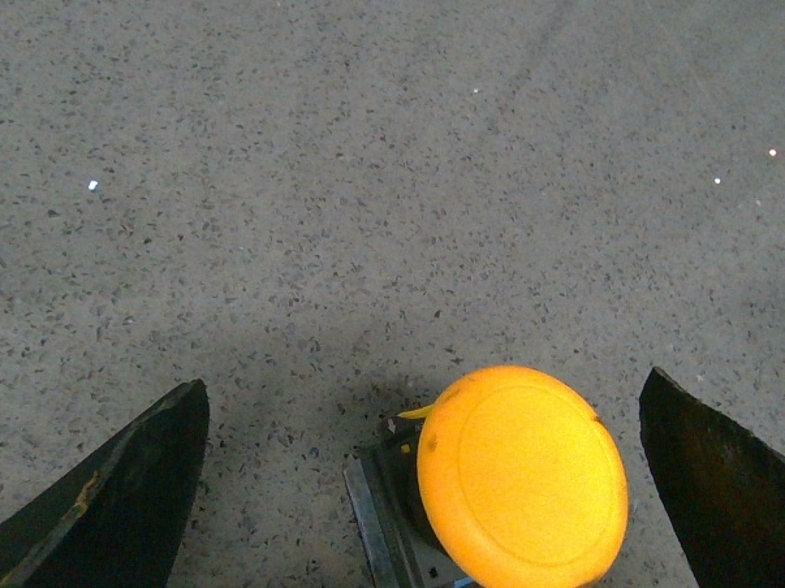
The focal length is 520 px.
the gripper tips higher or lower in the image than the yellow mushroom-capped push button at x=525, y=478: higher
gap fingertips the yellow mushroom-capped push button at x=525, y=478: 2.7 centimeters
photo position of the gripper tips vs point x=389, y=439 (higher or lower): higher
